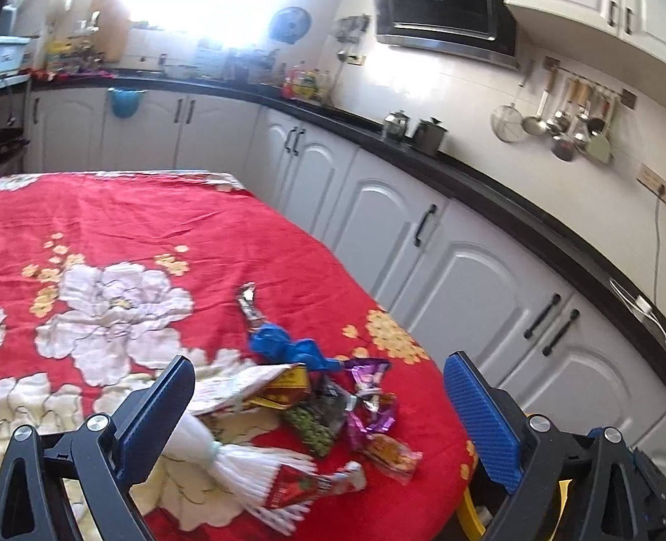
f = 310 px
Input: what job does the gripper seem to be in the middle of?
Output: it looks like it's clearing crumpled wrappers and other bits off the table.
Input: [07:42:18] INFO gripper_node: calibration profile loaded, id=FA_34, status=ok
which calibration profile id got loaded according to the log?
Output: the loaded profile id is FA_34.
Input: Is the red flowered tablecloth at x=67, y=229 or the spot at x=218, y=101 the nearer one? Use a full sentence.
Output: Out of the red flowered tablecloth at x=67, y=229 and the spot at x=218, y=101, closest to the camera is the red flowered tablecloth at x=67, y=229.
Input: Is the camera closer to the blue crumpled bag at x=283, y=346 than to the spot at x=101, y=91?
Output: Yes.
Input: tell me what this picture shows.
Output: a two-fingered gripper is over a table with a red floral cloth and a pile of crumpled wrappers and a white stringy brush-like thing, in a kitchen with white cabinets and dark counters.
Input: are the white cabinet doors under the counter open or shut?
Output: shut
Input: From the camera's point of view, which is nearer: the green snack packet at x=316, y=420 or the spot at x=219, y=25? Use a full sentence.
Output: In this photo, of the green snack packet at x=316, y=420 and the spot at x=219, y=25, the one closer to the camera is the green snack packet at x=316, y=420.
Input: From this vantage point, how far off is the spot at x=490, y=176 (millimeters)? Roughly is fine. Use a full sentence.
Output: From the lens, the spot at x=490, y=176 is about 1168 millimeters away.
